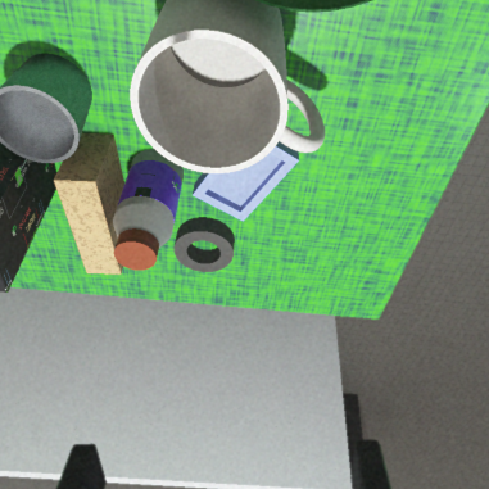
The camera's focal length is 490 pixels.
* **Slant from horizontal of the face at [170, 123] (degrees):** 90
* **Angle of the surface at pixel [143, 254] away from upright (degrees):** 90
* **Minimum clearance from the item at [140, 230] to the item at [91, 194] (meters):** 0.008
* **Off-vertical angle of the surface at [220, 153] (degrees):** 0
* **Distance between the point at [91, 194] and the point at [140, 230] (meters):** 0.047
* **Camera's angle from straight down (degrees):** 46
